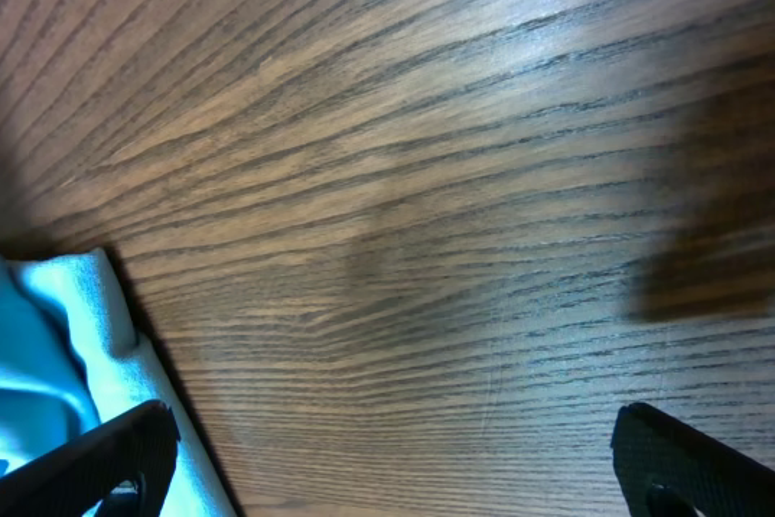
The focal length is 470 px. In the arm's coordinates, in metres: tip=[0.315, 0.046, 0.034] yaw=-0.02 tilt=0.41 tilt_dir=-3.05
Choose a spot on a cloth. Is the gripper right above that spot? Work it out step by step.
Cloth: at (33, 322)
Spot straight below the gripper: (457, 313)
Offset right in the image ≈ -0.177 m
Offset up in the image ≈ -0.043 m
Image right, in the arm's axes = (cos(yaw), sin(yaw)) = (cos(-0.02), sin(-0.02)) = (1.000, -0.020)
Image up, in the arm's axes = (-sin(yaw), cos(yaw)) = (0.020, 1.000)
Move = offset right × image right + offset up × image up = -0.177 × (1.000, -0.020) + (-0.043) × (0.020, 1.000) = (-0.178, -0.039) m
Goal = tip + move = (0.315, 0.046) + (-0.178, -0.039) = (0.137, 0.007) m
Distance to move = √((-0.178)² + (-0.039)²) = 0.182 m
Lined up (within 0.02 m)? 0.182 ≥ 0.02, so no
